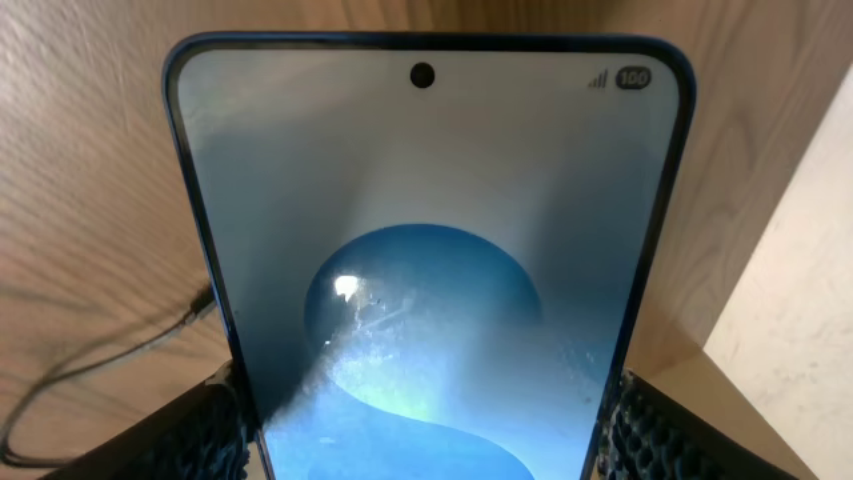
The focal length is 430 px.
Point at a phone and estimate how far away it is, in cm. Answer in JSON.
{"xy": [431, 172], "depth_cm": 7.1}
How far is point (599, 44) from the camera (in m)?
0.06
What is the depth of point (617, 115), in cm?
6.6
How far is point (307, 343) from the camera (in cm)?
8.5
